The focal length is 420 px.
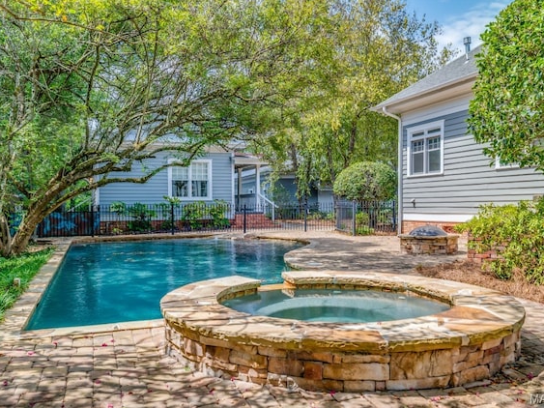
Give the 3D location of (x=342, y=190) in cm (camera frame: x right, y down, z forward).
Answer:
(263, -49, 1565)

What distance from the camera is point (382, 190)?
49.7 feet

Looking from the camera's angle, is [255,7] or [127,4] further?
[255,7]

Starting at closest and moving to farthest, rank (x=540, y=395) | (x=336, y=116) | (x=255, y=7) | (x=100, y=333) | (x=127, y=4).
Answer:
(x=540, y=395)
(x=100, y=333)
(x=127, y=4)
(x=255, y=7)
(x=336, y=116)

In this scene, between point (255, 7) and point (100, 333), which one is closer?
point (100, 333)

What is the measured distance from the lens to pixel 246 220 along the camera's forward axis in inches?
769

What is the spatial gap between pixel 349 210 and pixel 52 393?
1335 cm

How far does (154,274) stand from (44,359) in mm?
5932

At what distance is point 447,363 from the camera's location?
2938mm

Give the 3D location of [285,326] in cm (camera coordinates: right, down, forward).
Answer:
(10, 93, 322)

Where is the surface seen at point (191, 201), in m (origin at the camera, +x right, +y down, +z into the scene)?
(-3.53, -0.11, 18.71)

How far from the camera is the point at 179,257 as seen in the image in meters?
11.6

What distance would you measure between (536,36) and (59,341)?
6.47 meters

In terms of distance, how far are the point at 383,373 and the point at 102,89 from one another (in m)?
9.17

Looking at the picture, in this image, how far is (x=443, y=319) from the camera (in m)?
3.34

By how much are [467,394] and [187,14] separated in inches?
280

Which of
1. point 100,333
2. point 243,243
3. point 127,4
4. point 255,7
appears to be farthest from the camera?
point 243,243

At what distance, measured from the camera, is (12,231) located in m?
12.2

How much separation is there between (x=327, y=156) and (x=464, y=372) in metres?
19.0

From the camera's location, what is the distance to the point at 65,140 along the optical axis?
29.7 feet

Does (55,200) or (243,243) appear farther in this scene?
(243,243)

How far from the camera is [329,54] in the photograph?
894cm

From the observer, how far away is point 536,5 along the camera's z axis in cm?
543
